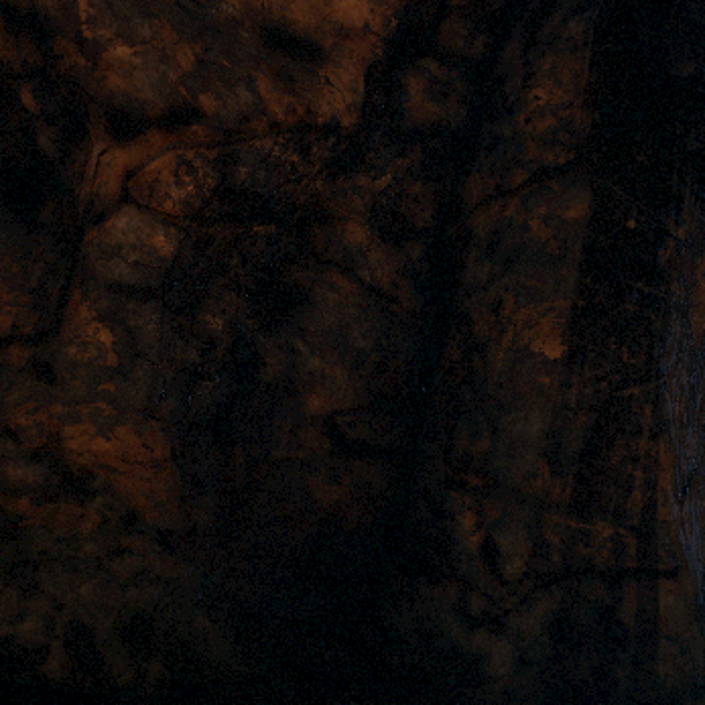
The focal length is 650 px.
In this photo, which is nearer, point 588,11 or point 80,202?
point 80,202

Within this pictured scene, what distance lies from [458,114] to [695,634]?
3460mm

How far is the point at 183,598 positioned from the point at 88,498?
2.17ft

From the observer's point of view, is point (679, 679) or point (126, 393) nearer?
point (126, 393)

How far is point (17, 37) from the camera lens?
340 cm

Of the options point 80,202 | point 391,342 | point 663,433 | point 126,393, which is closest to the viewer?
point 126,393

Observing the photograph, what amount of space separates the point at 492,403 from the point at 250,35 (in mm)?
2557

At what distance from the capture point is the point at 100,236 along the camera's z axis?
319 centimetres

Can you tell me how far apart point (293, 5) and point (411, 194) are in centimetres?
142

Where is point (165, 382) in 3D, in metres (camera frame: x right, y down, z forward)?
(-1.01, 0.17, 3.40)

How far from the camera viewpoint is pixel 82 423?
2.93m

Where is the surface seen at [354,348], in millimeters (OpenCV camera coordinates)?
(-6, -24, 4517)

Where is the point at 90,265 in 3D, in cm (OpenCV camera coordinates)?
(-133, -44, 318)

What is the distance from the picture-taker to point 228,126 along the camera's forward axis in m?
3.52

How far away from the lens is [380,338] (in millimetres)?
4542

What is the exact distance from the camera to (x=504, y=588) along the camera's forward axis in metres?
3.54

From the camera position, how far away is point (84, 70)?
10.9 feet

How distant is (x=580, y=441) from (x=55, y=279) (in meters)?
3.04

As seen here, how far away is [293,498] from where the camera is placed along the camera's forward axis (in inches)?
166

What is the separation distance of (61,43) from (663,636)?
4382 millimetres

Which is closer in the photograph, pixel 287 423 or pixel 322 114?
pixel 322 114

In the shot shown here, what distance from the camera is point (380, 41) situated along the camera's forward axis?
4035mm

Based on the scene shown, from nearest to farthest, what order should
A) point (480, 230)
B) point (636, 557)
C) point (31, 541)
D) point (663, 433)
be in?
point (31, 541) < point (636, 557) < point (663, 433) < point (480, 230)
